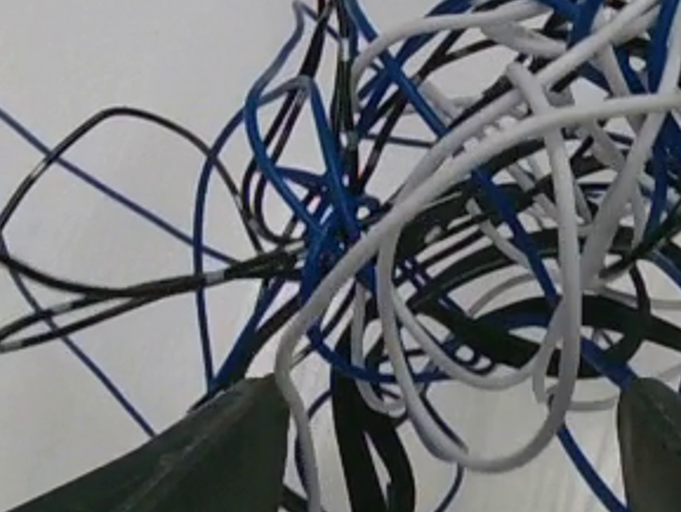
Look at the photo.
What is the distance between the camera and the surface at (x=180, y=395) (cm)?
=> 32.1 centimeters
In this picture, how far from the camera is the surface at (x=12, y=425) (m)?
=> 0.315 meters
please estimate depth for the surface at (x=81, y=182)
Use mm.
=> 351 millimeters
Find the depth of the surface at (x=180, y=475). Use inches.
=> 4.0 inches
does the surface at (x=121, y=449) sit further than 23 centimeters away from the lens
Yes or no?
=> yes
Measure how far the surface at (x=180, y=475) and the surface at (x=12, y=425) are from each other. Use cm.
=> 23.3 centimeters
